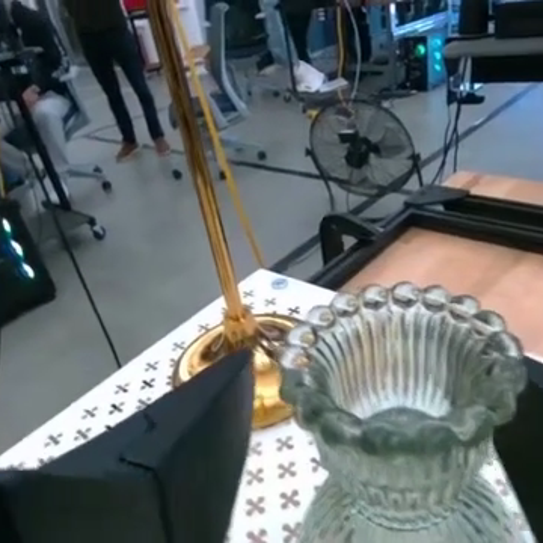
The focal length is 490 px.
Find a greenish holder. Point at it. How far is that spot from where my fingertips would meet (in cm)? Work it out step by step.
Where the fingertips would meet: pixel (361, 361), depth ≈ 11.0 cm
Greenish holder: pixel (395, 408), depth ≈ 10.1 cm
Ahead = object depth − fingertip depth = 10.1 − 11.0 = -0.9 cm
Right of the fingertips ≈ 0.6 cm
Down from the fingertips ≈ 0.8 cm
Straight-line distance = √(ahead² + right² + down²) = √((-0.9)² + 0.6² + 0.8²) = 1.3 cm
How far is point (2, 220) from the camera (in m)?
2.039
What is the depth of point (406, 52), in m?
4.278
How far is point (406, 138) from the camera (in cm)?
229.4
